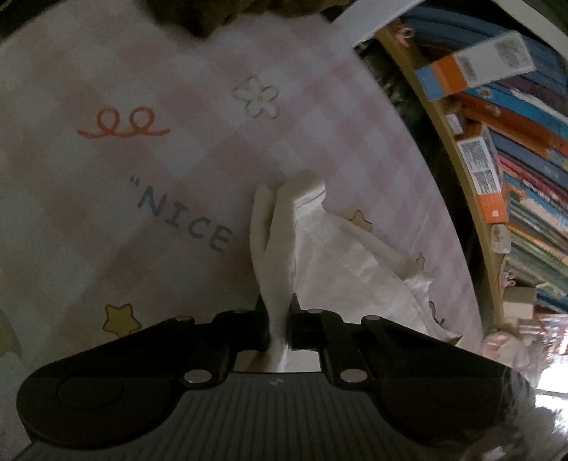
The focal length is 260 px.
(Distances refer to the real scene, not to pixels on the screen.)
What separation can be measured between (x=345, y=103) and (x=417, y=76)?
10.5cm

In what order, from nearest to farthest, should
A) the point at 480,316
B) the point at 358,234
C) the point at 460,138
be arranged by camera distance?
the point at 358,234
the point at 460,138
the point at 480,316

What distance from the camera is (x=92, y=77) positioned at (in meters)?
0.12

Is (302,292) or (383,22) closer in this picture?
(302,292)

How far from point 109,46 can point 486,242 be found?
19.36 inches

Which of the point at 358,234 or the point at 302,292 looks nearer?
the point at 302,292

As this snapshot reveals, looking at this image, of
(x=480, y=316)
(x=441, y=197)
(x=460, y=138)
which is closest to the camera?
(x=460, y=138)

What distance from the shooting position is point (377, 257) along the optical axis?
185mm

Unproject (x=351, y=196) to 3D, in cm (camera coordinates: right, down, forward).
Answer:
(6.4, -3.4, 21.3)

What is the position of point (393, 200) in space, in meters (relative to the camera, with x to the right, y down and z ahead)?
(0.117, -0.035, 0.241)

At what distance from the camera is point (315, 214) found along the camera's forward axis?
163 millimetres

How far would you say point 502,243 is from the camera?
294mm

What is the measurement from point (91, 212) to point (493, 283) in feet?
1.77

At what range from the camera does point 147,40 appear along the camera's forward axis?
5.32 inches

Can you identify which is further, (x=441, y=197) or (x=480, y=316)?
(x=480, y=316)

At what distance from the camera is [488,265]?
324 millimetres

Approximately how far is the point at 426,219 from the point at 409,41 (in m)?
0.22

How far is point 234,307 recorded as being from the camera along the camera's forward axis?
164mm

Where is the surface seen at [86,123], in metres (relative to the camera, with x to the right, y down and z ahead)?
(-0.115, -0.069, 0.121)

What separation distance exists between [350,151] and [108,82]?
0.20m

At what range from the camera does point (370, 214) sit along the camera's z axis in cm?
22.2

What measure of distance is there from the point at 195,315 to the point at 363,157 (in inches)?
7.41

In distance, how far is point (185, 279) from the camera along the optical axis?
150 mm
